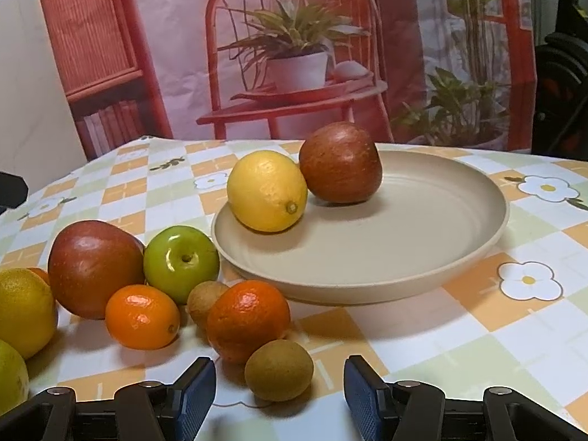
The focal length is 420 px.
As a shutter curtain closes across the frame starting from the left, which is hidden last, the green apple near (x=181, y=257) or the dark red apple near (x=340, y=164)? The dark red apple
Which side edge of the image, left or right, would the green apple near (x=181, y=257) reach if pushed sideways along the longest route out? Right
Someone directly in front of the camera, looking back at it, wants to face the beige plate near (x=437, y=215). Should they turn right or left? Left
